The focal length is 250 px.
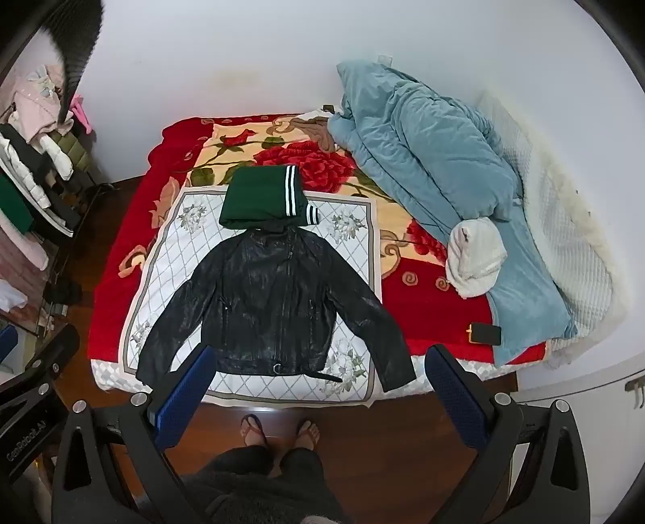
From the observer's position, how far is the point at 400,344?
0.710 metres

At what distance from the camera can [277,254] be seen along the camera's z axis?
779 mm

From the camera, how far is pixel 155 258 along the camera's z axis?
0.710 meters

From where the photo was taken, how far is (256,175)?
85.3cm

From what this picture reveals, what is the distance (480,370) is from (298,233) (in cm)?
84.0

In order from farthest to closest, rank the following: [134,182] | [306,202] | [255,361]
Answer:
[134,182]
[306,202]
[255,361]

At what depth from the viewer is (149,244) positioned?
0.726 metres

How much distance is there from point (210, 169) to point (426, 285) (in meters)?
1.011

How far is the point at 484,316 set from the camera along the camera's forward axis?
0.817 metres

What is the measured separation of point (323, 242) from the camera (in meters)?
0.844

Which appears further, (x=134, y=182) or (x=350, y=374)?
(x=134, y=182)

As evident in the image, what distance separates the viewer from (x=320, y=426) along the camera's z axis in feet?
3.280

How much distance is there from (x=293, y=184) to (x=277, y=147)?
1.243 feet

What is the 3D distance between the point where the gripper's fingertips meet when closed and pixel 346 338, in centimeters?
62.3

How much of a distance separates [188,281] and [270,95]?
108.3 centimetres

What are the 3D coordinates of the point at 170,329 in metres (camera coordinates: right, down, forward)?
(-0.476, 0.172, 0.627)

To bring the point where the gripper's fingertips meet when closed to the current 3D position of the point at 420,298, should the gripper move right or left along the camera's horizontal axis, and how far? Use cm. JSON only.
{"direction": "right", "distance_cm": 32.8}

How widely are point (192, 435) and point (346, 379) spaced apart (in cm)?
82.9

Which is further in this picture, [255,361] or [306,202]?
[306,202]

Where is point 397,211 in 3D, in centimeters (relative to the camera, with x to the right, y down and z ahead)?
(29.4, -25.3, 98.3)

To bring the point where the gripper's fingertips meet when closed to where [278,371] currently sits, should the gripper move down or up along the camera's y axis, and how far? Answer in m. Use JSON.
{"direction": "down", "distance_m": 0.242}

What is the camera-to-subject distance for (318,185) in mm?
996

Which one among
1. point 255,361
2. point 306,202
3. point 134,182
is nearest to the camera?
point 255,361

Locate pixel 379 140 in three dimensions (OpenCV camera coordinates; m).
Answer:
(0.227, -0.579, 0.955)

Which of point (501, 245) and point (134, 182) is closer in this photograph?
point (501, 245)

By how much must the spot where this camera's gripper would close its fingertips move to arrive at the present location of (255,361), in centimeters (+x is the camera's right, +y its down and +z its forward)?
(-20.4, 21.5, 51.7)
